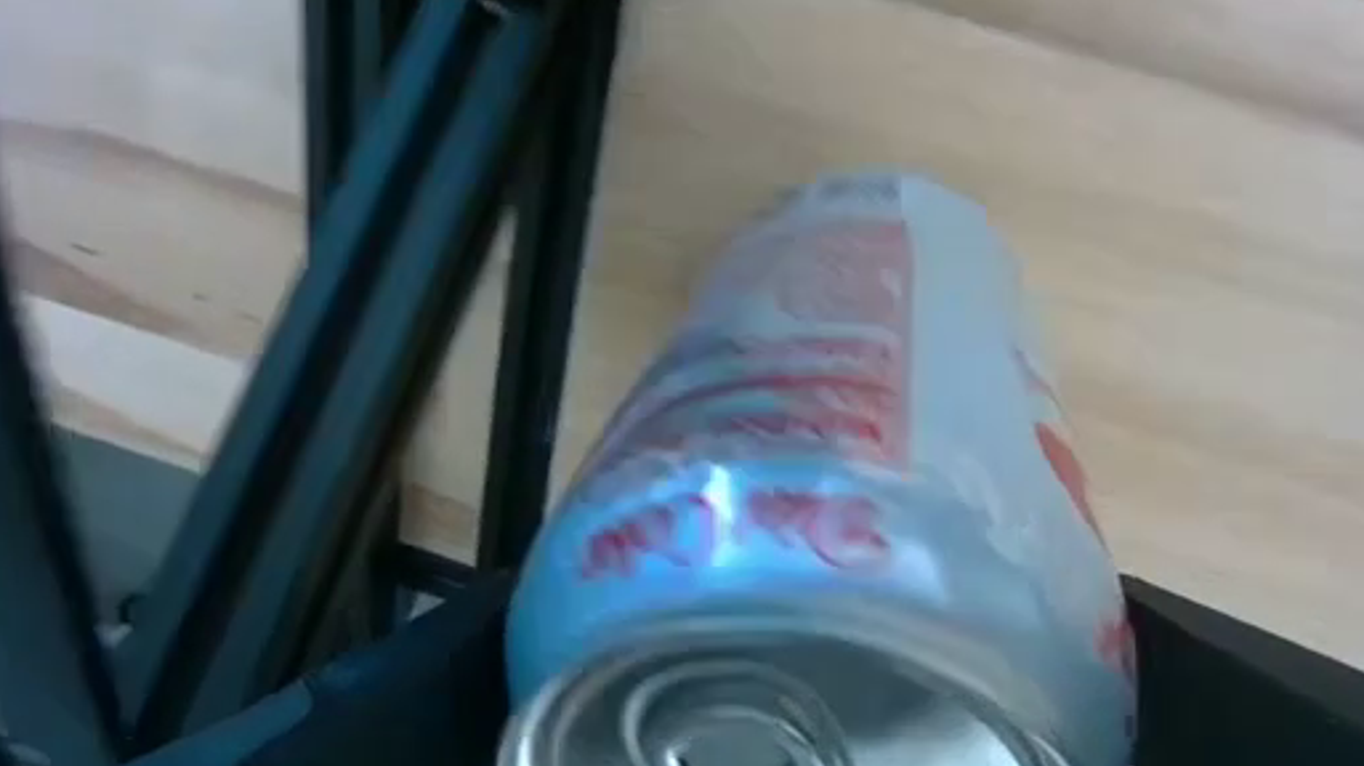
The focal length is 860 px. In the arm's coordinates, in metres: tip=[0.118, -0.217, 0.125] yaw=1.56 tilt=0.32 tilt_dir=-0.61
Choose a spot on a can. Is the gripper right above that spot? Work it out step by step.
Can: at (817, 746)
Spot straight below the gripper: (818, 608)
Error right in the image: about 0.003 m
Error up in the image: about 0.009 m (measured in the arm's xy plane; from this camera angle, the point appears below the landing spot)
Image right, in the arm's axes = (cos(yaw), sin(yaw)) = (cos(1.56), sin(1.56)) = (0.011, 1.000)
Image up, in the arm's axes = (-sin(yaw), cos(yaw)) = (-1.000, 0.011)
Move = error right * image right + error up * image up = 0.003 * (0.011, 1.000) + 0.009 * (-1.000, 0.011) = (-0.009, 0.003) m
New position = tip + move = (0.118, -0.217) + (-0.009, 0.003) = (0.109, -0.214) m
Length of the move = sqrt((-0.009)^2 + 0.003^2) = 0.009 m
Lined up (within 0.02 m)? 0.009 < 0.02, so yes
